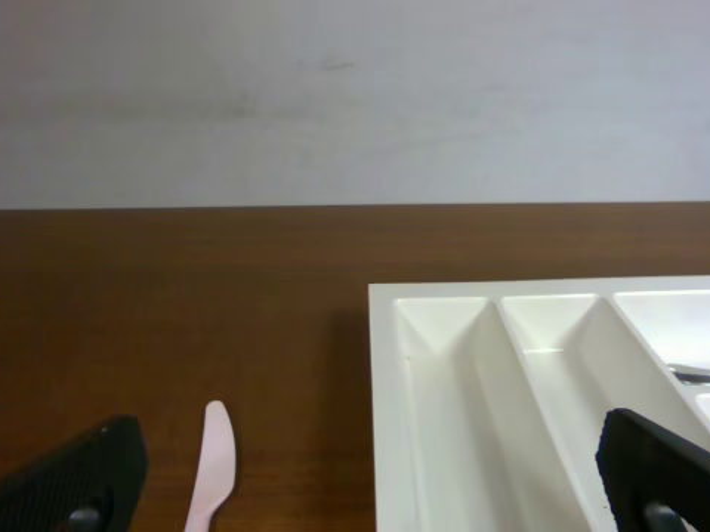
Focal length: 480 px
[request] Find the distance between pixel (614, 192) and the camera. Measure in inches.
[reply] around 23.6in
[request] Find the distance between pixel (361, 432) and the camera. Measure in inches.
[reply] around 12.2in
[request] Find the distance between pixel (400, 322) and the camera. Measure in inches.
[reply] around 13.9in
[request] Find the distance between pixel (443, 408) and the camera. Measure in inches.
[reply] around 12.9in
[request] Find the distance between pixel (83, 158) and the camera. Measure in inches.
[reply] around 23.9in
